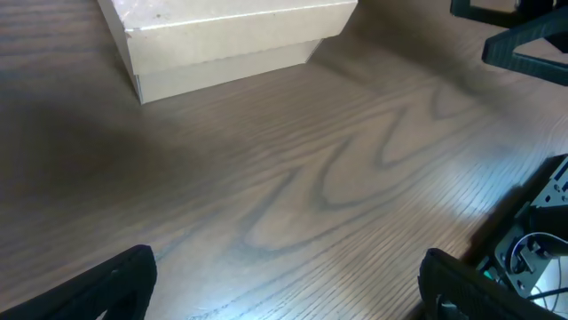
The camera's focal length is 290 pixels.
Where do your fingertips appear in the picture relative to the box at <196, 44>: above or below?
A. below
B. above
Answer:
A. below
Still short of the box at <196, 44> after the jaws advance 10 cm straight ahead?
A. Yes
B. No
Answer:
A. Yes
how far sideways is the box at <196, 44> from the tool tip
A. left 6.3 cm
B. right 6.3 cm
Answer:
A. left 6.3 cm
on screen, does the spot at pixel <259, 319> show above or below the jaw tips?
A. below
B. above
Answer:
A. below
